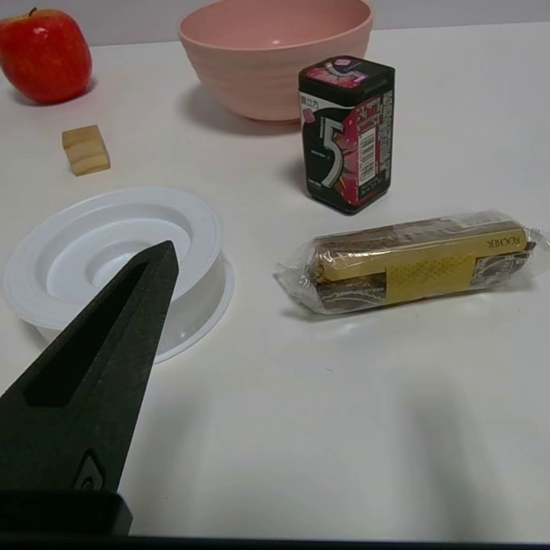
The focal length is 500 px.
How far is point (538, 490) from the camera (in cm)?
18.0
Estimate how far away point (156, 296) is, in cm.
10.5
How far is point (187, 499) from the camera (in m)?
0.184
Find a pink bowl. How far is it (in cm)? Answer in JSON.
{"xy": [252, 54], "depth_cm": 32.4}
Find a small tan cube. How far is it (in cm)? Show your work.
Position in the image: (82, 142)
Edge pixels: (78, 129), (92, 172)
Span in the image = √((92 - 78)² + (172 - 129)²) = 45 px
Actual span ≈ 3.2 cm
Distance = focal length × actual span / span in the image = 500 × 3.2 / 45 = 35.6 cm
